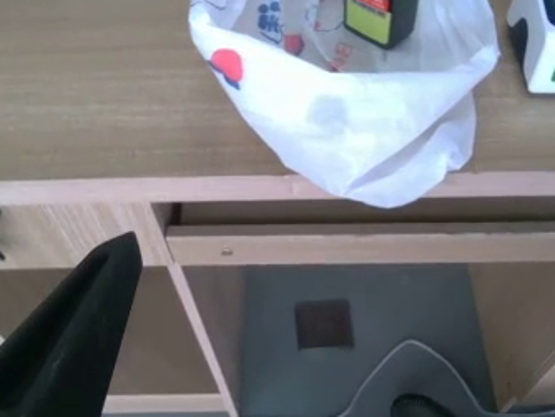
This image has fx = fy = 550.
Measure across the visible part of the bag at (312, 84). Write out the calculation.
Physical size ≈ 19.3 cm
Edge pixels: (223, 84), (474, 84)
Apparent size = 474 - 223 = 251 px
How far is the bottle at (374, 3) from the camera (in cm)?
49.5
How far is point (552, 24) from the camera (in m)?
0.438
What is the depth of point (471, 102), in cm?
45.6
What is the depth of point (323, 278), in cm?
120.8
